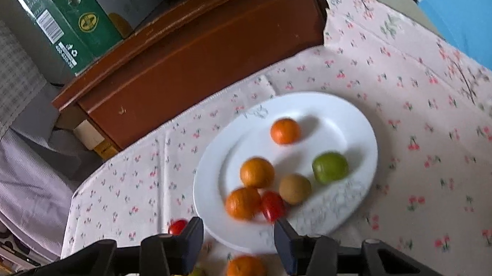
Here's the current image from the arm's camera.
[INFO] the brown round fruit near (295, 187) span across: 2.8 cm
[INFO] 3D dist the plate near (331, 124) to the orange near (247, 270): 17.9 cm
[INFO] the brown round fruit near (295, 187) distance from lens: 23.3 cm
